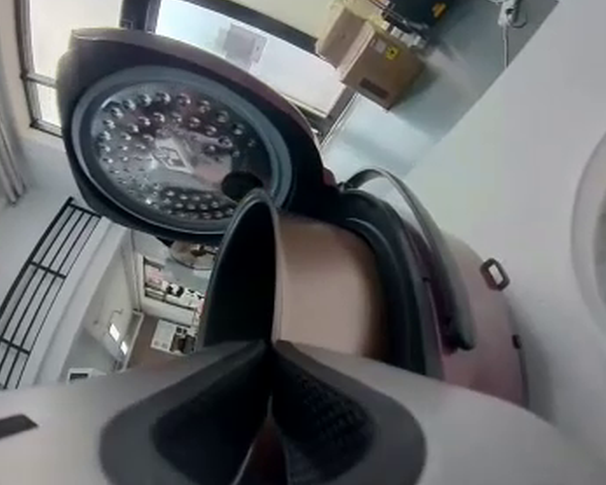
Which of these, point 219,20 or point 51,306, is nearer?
point 219,20

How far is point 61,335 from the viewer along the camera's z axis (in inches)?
105.90

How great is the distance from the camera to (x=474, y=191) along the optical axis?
1.066ft

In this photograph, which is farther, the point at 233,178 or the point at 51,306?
the point at 51,306

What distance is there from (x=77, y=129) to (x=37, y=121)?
510.1 cm

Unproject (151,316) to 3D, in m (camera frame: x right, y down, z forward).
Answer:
(-4.160, 2.144, 6.534)

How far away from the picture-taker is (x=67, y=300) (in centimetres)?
287.4

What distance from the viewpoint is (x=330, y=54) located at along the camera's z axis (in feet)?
6.454

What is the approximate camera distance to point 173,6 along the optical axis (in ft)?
6.115

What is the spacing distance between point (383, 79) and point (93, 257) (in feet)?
14.970

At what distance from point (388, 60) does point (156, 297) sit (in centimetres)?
722.9

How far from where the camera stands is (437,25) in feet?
5.154

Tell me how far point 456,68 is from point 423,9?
0.674m

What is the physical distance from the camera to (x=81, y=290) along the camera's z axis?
3.133m

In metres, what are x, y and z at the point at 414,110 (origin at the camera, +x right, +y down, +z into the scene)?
(0.826, -0.933, 1.708)

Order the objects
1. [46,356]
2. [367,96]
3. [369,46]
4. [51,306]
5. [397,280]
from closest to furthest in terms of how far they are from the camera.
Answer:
[397,280] < [369,46] < [367,96] < [46,356] < [51,306]

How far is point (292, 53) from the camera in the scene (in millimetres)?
2352

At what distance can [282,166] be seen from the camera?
0.816ft

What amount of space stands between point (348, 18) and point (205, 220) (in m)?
2.304

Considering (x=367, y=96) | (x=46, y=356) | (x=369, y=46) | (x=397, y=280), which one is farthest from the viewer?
(x=46, y=356)

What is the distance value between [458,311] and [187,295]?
7.243m

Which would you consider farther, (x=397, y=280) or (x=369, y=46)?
(x=369, y=46)

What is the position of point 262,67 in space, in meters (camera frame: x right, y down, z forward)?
(-0.410, -1.915, 2.485)
